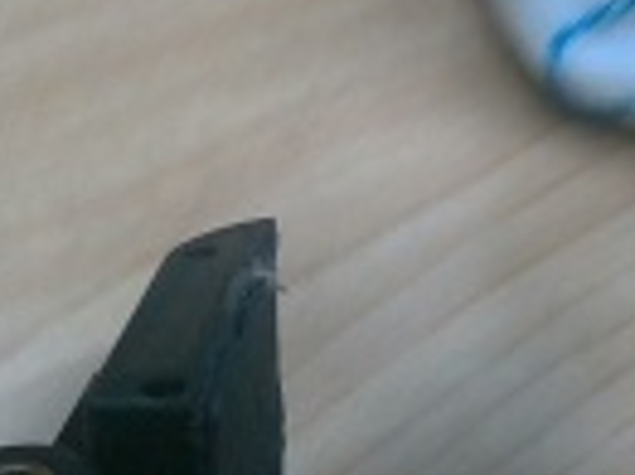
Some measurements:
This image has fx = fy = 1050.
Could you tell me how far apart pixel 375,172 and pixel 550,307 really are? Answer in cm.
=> about 3.0 cm
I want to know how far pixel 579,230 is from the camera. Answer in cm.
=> about 13.8 cm
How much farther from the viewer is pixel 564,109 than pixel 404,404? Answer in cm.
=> about 2.5 cm
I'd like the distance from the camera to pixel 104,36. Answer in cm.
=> about 15.6 cm
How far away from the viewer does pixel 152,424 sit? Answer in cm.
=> about 7.2 cm
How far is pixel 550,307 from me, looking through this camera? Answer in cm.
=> about 13.2 cm
